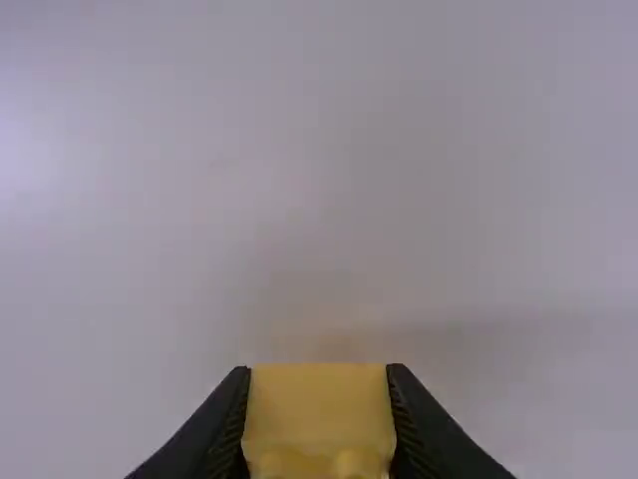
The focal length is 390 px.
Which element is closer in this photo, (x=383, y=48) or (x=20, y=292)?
(x=383, y=48)

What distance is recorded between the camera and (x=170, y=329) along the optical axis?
0.392ft

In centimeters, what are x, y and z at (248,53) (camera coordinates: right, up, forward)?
(-1.8, 4.9, 9.9)

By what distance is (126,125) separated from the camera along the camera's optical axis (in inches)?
4.16

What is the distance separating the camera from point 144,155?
4.22 inches

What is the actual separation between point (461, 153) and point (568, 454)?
98 mm

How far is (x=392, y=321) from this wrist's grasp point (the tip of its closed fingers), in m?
0.030

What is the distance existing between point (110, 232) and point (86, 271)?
16 millimetres

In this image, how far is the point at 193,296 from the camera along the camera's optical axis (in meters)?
0.116

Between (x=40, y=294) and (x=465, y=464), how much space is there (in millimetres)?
127

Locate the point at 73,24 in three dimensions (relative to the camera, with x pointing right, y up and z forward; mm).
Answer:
(-64, 57, 101)

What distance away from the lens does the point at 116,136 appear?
0.107 metres

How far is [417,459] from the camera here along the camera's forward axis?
66 millimetres

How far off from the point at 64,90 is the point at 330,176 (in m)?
0.076

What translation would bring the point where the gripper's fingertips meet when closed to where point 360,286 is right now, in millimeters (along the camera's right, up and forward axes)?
(11, 23, 16)

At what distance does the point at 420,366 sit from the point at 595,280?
0.053 m

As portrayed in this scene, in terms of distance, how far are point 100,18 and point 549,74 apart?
0.374 feet

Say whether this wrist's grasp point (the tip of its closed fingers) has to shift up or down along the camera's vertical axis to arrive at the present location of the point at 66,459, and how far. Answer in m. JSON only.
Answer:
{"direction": "down", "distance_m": 0.040}

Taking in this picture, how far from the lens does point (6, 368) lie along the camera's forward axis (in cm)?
12.8

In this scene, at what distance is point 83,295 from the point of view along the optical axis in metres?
0.119

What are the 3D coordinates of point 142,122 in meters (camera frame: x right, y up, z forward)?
(-0.048, 0.033, 0.105)

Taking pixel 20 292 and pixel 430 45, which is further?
pixel 20 292

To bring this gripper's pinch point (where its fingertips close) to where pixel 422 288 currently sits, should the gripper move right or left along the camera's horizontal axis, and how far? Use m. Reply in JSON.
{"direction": "right", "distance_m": 0.028}

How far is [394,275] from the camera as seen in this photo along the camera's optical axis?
110 millimetres
